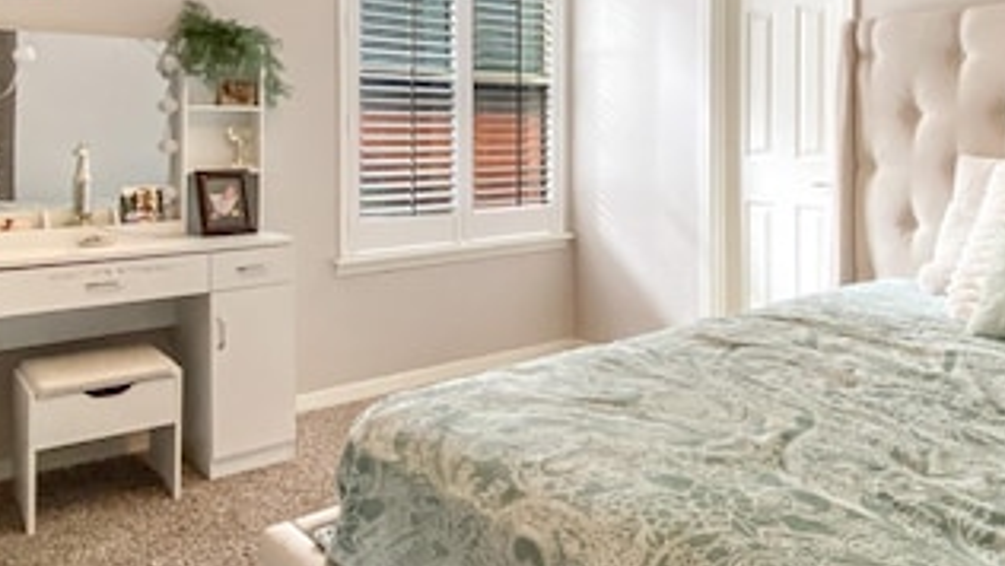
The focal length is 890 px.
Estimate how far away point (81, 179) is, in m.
3.03
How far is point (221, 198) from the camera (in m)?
3.19
